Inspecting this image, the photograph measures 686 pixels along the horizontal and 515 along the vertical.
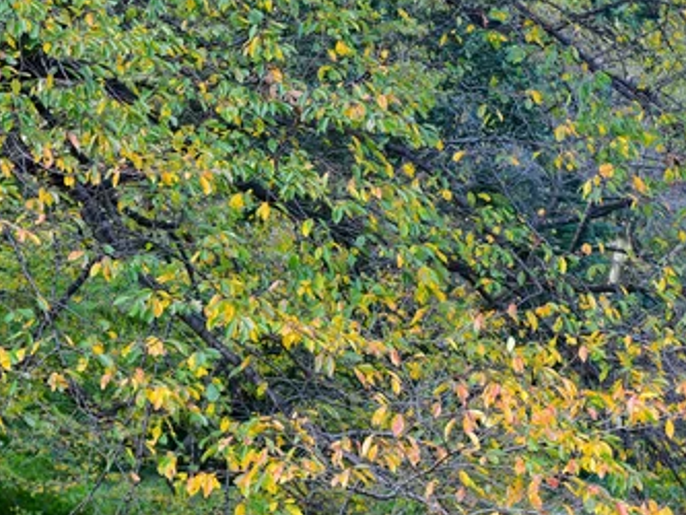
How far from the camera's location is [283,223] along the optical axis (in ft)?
22.8

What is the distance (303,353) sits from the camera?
650cm

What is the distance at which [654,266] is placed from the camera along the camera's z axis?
25.1 feet

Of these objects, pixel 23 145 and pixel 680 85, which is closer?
pixel 23 145

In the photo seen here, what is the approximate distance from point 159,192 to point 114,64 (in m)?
0.61

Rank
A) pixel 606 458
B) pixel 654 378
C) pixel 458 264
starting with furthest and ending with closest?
pixel 458 264
pixel 654 378
pixel 606 458

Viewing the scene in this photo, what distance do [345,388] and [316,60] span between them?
2428 millimetres

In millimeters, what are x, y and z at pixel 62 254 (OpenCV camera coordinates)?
(-1341, -14, 6163)

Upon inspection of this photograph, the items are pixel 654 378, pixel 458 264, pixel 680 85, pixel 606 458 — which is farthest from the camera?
pixel 680 85

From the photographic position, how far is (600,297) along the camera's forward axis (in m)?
6.69

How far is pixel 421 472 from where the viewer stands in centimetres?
451

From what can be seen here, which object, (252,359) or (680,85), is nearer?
(252,359)

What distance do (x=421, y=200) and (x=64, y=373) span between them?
6.48ft

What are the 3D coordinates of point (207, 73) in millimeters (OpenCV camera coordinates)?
(-674, -914, 6407)

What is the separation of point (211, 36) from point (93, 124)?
161 centimetres

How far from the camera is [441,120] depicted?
10.9 metres

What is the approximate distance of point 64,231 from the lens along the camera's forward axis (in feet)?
19.9

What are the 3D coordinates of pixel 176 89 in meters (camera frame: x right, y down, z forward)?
(-0.79, -0.80, 6.14)

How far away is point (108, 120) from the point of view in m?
5.61

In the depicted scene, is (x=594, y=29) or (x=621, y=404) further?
(x=594, y=29)

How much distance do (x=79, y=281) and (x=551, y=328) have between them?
2.51 metres

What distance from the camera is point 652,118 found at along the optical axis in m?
7.38

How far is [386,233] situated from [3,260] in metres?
2.90
